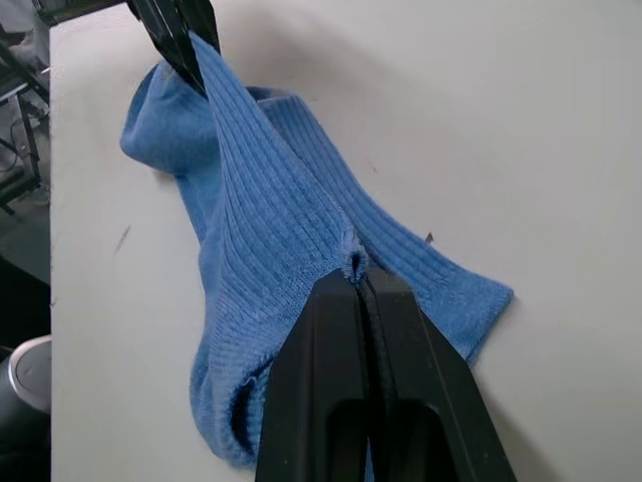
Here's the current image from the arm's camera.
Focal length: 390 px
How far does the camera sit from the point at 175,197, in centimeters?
21.0 cm

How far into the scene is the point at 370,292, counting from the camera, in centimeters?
7.8 cm

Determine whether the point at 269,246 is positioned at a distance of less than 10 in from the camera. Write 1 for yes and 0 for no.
1

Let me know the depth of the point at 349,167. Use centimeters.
18.3 cm

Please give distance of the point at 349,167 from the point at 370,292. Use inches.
4.5 in

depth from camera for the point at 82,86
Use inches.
13.0 in

